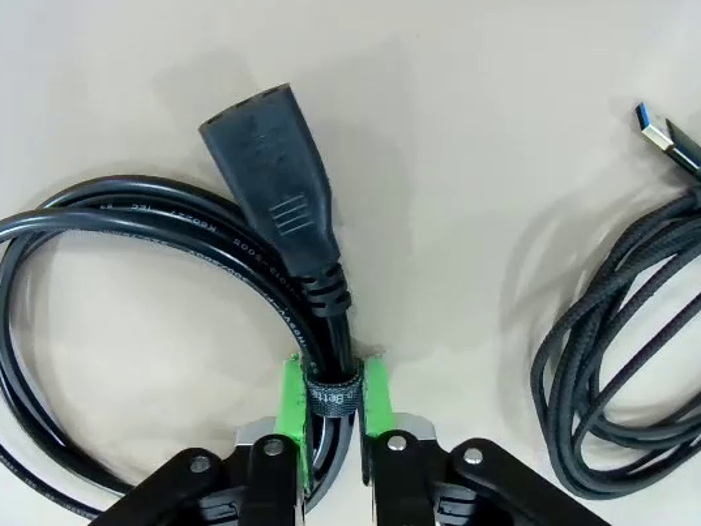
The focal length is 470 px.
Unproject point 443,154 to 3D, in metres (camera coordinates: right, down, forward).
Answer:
(0.026, -0.030, 0.128)

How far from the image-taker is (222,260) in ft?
0.41

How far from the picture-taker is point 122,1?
105 millimetres

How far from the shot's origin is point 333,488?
0.18 m

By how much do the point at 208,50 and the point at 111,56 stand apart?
29mm

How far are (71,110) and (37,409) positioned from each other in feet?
0.39

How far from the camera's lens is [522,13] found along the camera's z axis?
0.368 ft

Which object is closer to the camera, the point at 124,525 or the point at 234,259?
the point at 124,525

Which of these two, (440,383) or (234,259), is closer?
(234,259)

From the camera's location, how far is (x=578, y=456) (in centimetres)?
15.0

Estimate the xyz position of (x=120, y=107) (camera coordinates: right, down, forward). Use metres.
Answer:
(-0.064, -0.044, 0.117)

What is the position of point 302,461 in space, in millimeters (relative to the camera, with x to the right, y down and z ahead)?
(-12, 49, 109)

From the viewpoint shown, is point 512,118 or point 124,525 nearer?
point 124,525

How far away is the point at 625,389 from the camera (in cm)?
16.8

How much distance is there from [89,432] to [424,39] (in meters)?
0.19

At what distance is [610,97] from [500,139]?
1.55 inches

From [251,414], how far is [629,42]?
177 millimetres

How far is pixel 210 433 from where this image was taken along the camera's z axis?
0.539 feet

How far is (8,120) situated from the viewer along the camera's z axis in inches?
4.51

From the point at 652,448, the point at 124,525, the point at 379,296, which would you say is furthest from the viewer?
the point at 652,448

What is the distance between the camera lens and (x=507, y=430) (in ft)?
0.56

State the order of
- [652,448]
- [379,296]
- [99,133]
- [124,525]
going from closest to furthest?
[124,525] < [99,133] < [379,296] < [652,448]

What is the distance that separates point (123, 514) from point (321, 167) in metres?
0.09
